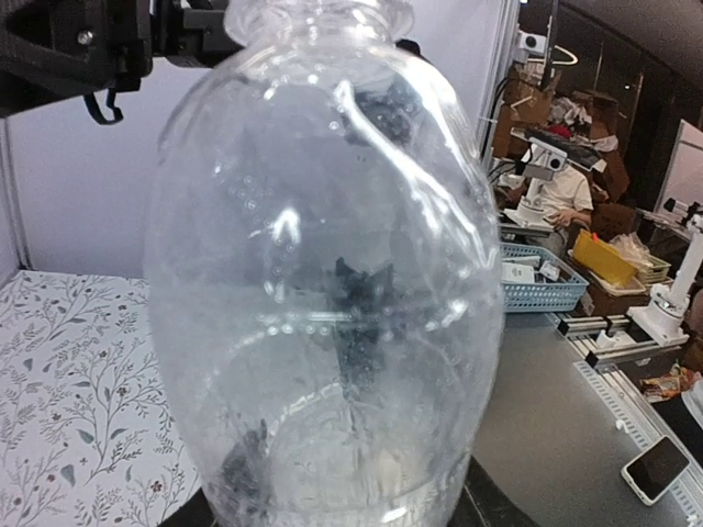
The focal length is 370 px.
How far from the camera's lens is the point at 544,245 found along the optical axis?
1.32 metres

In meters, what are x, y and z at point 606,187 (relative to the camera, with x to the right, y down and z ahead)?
(3.224, -0.891, 3.845)

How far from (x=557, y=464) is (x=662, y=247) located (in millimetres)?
2851

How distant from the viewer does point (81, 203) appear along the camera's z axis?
650 mm

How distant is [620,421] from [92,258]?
1.10 meters

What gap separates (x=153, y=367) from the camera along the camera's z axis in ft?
1.61

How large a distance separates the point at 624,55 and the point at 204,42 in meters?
5.13

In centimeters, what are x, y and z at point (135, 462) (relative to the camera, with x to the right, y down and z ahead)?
(-25.0, 24.1, 34.9)

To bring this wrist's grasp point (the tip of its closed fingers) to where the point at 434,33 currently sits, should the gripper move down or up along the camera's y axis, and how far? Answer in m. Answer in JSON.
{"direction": "up", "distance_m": 0.483}

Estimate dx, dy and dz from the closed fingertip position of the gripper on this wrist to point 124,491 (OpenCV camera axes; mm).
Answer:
(-250, 209, 219)

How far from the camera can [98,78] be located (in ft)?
0.41

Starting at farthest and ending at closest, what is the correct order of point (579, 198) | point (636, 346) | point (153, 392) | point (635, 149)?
point (635, 149)
point (579, 198)
point (636, 346)
point (153, 392)

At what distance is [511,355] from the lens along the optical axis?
0.64 m

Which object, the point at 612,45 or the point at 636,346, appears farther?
the point at 612,45

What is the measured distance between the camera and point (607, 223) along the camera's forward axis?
11.309 ft

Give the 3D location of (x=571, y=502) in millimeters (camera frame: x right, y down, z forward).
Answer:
(295, 321, 360)

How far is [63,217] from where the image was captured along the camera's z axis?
0.65 meters

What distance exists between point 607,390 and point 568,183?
1842 mm

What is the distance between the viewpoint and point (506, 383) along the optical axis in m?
0.57

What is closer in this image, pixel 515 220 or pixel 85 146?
pixel 85 146

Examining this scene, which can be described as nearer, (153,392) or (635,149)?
(153,392)

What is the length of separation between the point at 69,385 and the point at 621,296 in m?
1.68

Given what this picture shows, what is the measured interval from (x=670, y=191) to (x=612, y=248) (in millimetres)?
2246

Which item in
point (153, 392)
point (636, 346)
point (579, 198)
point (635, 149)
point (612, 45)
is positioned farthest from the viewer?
point (635, 149)

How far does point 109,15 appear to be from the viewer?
0.12 m

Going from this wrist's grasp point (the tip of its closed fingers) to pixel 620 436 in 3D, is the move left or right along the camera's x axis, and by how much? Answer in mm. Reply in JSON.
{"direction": "right", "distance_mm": 453}

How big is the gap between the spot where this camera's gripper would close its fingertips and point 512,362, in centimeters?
62.2
